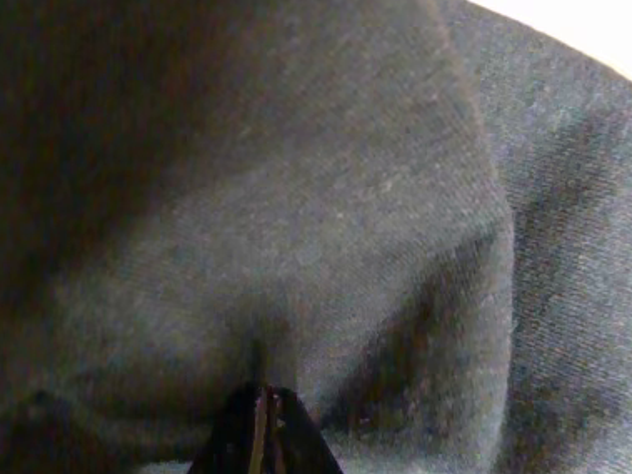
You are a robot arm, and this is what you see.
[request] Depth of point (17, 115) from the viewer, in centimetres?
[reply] 8.8 centimetres
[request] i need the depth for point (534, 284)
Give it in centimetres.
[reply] 12.0 centimetres
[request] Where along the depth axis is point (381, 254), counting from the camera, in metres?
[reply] 0.103 metres
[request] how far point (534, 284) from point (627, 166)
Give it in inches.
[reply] 1.2 inches
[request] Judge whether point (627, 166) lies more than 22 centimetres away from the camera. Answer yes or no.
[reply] no
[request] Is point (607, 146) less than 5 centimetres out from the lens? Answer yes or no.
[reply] no
